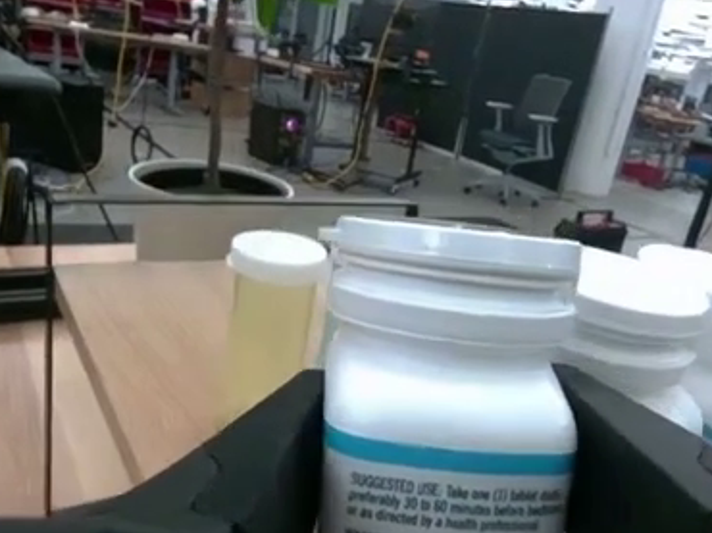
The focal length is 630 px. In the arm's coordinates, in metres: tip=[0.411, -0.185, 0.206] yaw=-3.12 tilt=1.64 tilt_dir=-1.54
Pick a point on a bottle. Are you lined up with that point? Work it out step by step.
Bottle: at (451, 431)
Spot straight below the gripper: below the picture
Offset right in the picture ~ -0.002 m
Offset up in the picture ~ -0.027 m (measured parallel to the ground, though from here the point appears above the landing spot)
Picture right, in the arm's axes = (cos(yaw), sin(yaw)) = (cos(-3.12), sin(-3.12)) = (-1.000, -0.022)
Picture up, in the arm's axes = (-sin(yaw), cos(yaw)) = (0.022, -1.000)
Move = offset right * picture right + offset up * picture up = -0.002 * (-1.000, -0.022) + (-0.027) * (0.022, -1.000) = (0.001, 0.027) m
Target = tip + move = (0.411, -0.185) + (0.001, 0.027) = (0.412, -0.158) m
Length of the move = sqrt(0.001**2 + 0.027**2) = 0.027 m
Lined up (within 0.02 m)? 0.027 >= 0.02, so no
